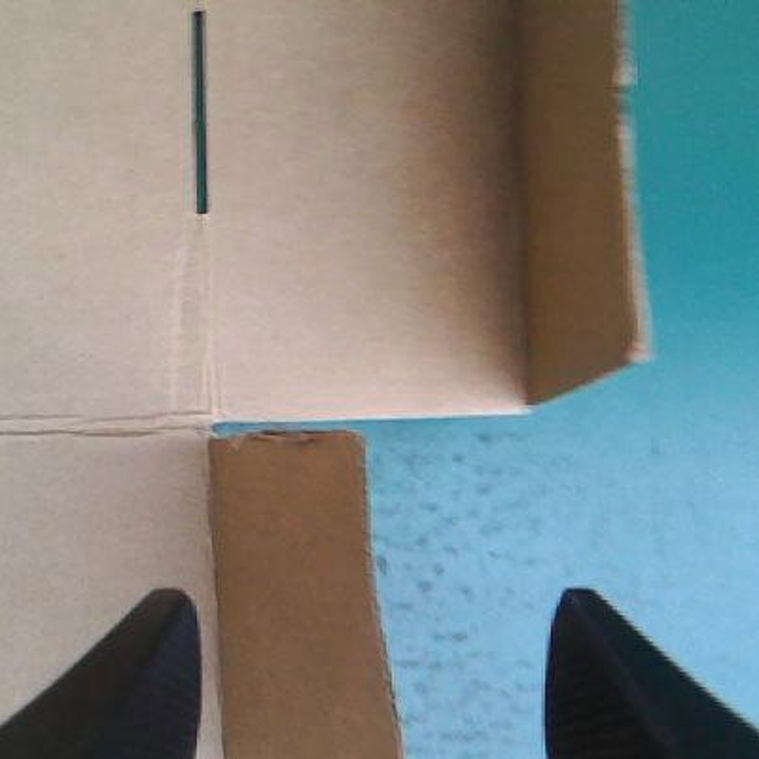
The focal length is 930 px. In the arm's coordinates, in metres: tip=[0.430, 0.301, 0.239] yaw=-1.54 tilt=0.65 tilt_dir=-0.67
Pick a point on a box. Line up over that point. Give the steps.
Box: pixel (69, 235)
Going straight down, the gripper lands at: (123, 580)
Gap right in the image: about -0.019 m
Gap up in the image: about 0.094 m
Image right, in the arm's axes = (cos(yaw), sin(yaw)) = (cos(-1.54), sin(-1.54)) = (0.031, -1.000)
Image up, in the arm's axes = (-sin(yaw), cos(yaw)) = (1.000, 0.031)
Move = gap right * image right + gap up * image up = -0.019 * (0.031, -1.000) + 0.094 * (1.000, 0.031) = (0.093, 0.022) m
Target = tip + move = (0.430, 0.301) + (0.093, 0.022) = (0.523, 0.323) m
Length of the move = sqrt(0.093^2 + 0.022^2) = 0.096 m
Lined up to begin with (within 0.02 m)? 0.096 >= 0.02, so no
